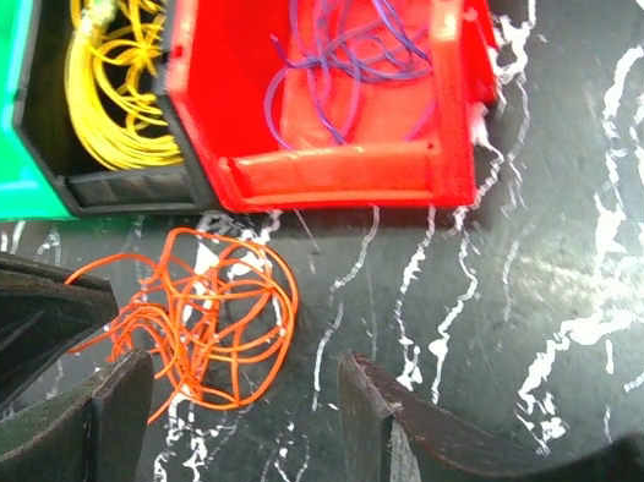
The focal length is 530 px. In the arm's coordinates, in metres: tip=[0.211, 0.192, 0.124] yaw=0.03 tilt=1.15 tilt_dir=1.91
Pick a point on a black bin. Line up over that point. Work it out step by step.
Black bin: at (154, 190)
Going straight down, the gripper lands at: (388, 373)
Gap right in the picture ≈ -0.108 m
Gap up in the picture ≈ 0.099 m
Picture right, in the arm's axes = (cos(yaw), sin(yaw)) = (cos(0.03), sin(0.03)) = (1.000, 0.030)
Picture up, in the arm's axes = (-sin(yaw), cos(yaw)) = (-0.030, 1.000)
Move = gap right · picture right + gap up · picture up = -0.108 · (1.000, 0.030) + 0.099 · (-0.030, 1.000) = (-0.111, 0.096) m
New position = tip + move = (0.211, 0.192) + (-0.111, 0.096) = (0.100, 0.288) m
Length of the move = √((-0.111)² + 0.096²) = 0.147 m
Lined up before the move (within 0.02 m)? 0.147 ≥ 0.02, so no
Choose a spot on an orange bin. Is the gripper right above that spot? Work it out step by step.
Orange bin: at (385, 170)
Going straight down, the gripper lands at: (388, 373)
Gap right in the picture ≈ 0.018 m
Gap up in the picture ≈ 0.079 m
Picture right, in the arm's axes = (cos(yaw), sin(yaw)) = (cos(0.03), sin(0.03)) = (1.000, 0.030)
Picture up, in the arm's axes = (-sin(yaw), cos(yaw)) = (-0.030, 1.000)
Move = gap right · picture right + gap up · picture up = 0.018 · (1.000, 0.030) + 0.079 · (-0.030, 1.000) = (0.016, 0.080) m
New position = tip + move = (0.211, 0.192) + (0.016, 0.080) = (0.227, 0.272) m
Length of the move = √(0.016² + 0.080²) = 0.082 m
Lined up (within 0.02 m)? 0.082 ≥ 0.02, so no
